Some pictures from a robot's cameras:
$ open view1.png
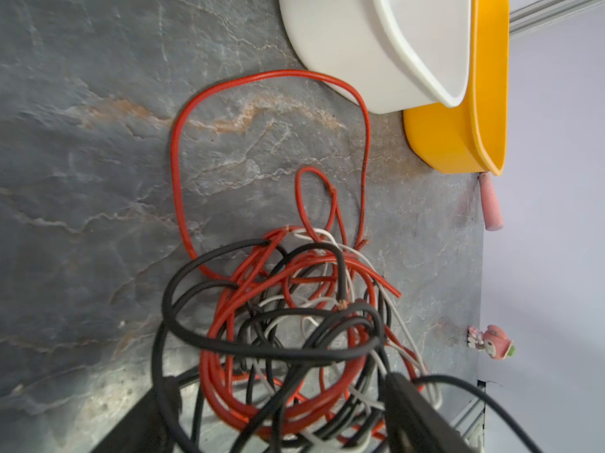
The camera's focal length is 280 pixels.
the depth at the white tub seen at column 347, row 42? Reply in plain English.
It's 155 mm away.
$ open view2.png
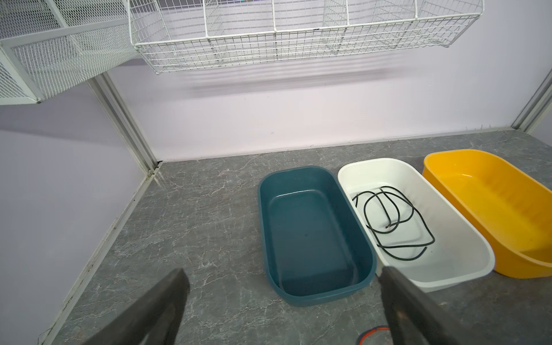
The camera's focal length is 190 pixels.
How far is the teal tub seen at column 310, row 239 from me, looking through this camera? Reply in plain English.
Somewhere near 376 mm.
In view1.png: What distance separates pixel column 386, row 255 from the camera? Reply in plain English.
It's 278 mm away.
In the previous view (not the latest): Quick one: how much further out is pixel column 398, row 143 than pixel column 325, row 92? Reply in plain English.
That's about 92 mm.
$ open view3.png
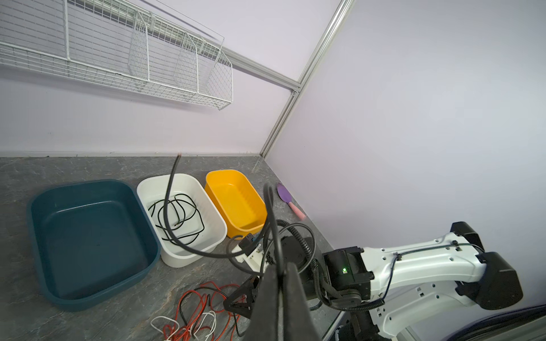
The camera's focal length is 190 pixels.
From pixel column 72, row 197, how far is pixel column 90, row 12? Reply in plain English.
Around 375 mm.
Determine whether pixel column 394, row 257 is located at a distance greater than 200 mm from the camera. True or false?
true
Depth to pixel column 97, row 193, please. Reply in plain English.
Pixel column 97, row 193 sits about 456 mm away.
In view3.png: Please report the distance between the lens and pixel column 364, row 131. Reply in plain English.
Close to 763 mm.
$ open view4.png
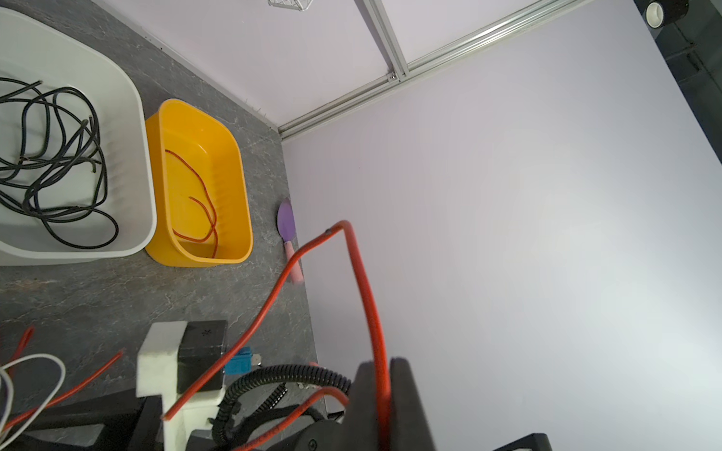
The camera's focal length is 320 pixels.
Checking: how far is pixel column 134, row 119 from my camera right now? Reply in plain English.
It's 434 mm away.
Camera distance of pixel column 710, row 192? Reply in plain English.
606 mm or so.
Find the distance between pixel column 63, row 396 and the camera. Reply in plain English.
345 mm, roughly.
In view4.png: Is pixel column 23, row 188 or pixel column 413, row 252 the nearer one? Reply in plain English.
pixel column 23, row 188
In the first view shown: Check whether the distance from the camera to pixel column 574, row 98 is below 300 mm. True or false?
false
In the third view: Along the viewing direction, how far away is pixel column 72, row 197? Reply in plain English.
The camera is 422 mm from pixel column 72, row 197.
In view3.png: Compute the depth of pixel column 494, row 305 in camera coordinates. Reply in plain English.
Maybe 320 mm.
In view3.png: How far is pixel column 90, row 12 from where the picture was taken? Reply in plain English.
About 409 mm.
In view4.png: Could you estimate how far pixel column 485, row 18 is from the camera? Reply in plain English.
It's roughly 745 mm from the lens.
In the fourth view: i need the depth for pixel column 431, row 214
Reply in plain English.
Looks like 802 mm.
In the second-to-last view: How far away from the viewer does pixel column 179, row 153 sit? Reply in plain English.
Roughly 775 mm from the viewpoint.
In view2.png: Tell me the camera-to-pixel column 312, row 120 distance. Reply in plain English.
That's 587 mm.
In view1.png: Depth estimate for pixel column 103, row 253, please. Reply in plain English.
It's roughly 101 mm from the lens.
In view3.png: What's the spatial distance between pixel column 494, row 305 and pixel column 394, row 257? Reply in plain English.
It's about 171 mm.
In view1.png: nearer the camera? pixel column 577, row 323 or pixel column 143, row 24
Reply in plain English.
Pixel column 143, row 24 is nearer.
